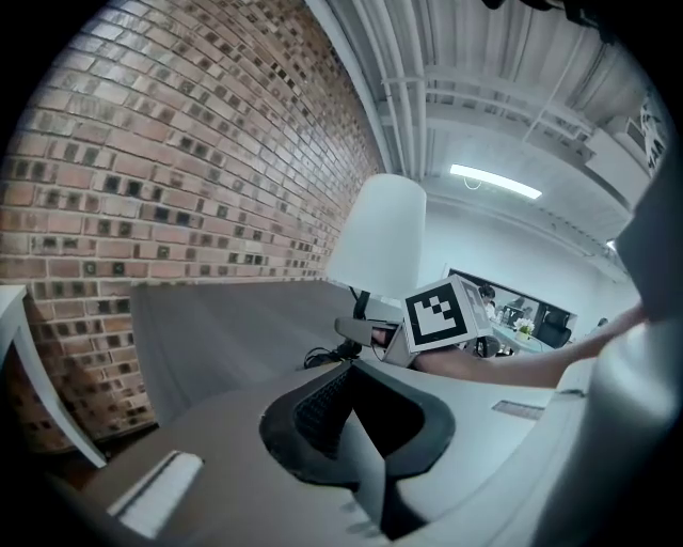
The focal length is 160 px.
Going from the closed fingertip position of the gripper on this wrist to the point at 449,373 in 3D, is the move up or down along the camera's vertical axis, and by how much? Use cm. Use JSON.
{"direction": "down", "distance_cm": 4.4}

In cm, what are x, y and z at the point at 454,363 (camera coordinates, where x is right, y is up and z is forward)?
(10.7, -8.7, 12.8)

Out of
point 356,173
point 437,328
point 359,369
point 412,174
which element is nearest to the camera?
point 359,369

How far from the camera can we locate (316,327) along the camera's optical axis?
50.9cm

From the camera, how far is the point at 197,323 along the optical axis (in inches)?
12.03

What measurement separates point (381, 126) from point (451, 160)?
4.045 feet

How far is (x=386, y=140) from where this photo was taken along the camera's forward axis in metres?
1.741

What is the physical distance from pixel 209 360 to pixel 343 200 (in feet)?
4.436

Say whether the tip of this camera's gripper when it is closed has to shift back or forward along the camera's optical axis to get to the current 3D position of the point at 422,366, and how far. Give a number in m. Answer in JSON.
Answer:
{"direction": "forward", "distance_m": 0.033}

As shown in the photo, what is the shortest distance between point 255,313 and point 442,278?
311.6 centimetres

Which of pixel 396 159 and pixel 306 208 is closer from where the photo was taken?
pixel 306 208

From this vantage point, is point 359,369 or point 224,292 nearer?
point 359,369

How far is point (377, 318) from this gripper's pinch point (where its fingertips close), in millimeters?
688

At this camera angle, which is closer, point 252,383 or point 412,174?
point 252,383

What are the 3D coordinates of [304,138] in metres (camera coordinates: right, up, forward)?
(-0.224, 0.755, 0.717)

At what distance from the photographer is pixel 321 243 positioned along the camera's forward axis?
1.211 meters

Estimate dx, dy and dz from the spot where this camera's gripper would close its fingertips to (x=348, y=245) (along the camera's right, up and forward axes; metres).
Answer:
(-0.004, 0.095, 0.111)

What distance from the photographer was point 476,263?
252.2 cm

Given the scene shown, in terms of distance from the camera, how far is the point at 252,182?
0.578 meters

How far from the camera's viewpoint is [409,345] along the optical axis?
0.145m

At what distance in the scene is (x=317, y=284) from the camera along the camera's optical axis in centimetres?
113.2

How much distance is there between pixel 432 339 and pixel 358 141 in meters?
1.626

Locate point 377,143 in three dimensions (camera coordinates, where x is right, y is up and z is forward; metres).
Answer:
(0.362, 1.489, 1.508)

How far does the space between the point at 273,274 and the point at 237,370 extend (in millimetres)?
686

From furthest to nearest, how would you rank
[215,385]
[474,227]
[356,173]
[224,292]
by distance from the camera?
[474,227]
[356,173]
[224,292]
[215,385]

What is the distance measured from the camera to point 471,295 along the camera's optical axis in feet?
0.436

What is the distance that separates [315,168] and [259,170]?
1.325 ft
